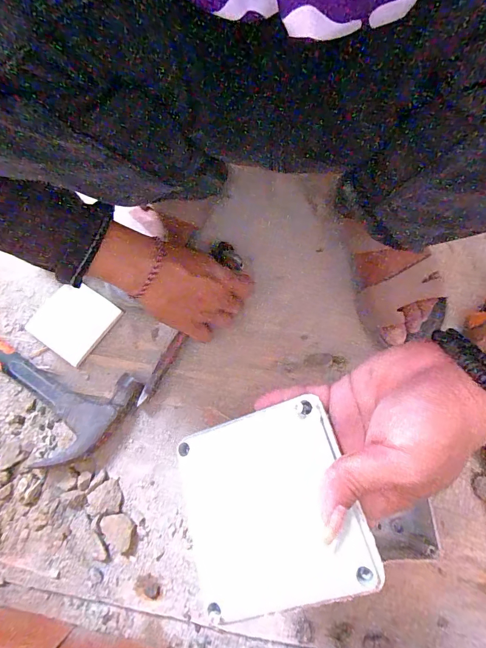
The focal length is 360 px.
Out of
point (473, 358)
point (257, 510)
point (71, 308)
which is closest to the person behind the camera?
point (473, 358)

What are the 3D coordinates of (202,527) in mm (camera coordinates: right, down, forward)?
(-25, 127, 236)

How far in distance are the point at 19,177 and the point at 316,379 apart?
13.67 inches

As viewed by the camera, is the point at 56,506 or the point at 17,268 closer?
the point at 56,506

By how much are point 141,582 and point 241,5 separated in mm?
460

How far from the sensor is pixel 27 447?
1.310ft

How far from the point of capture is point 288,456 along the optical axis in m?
0.233

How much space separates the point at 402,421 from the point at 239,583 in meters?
0.131

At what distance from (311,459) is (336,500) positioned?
0.104ft

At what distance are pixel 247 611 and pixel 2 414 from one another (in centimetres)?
34.5

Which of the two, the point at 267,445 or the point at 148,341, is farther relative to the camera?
the point at 148,341

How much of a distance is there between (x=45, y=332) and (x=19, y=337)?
0.038 meters

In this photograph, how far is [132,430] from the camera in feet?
1.344

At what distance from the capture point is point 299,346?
44.3 cm

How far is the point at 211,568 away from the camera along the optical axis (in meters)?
0.227

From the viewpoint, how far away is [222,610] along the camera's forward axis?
0.711 feet

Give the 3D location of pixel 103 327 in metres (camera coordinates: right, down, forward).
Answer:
(-0.170, 0.003, 0.437)

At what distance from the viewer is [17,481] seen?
0.384 m

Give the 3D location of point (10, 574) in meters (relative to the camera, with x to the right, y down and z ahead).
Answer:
(-0.228, 0.243, 0.369)

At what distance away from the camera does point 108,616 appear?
36.6cm

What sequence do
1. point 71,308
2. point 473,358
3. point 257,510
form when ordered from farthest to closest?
point 71,308 → point 257,510 → point 473,358

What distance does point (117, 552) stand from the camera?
0.370 metres

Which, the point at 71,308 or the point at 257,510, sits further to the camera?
the point at 71,308
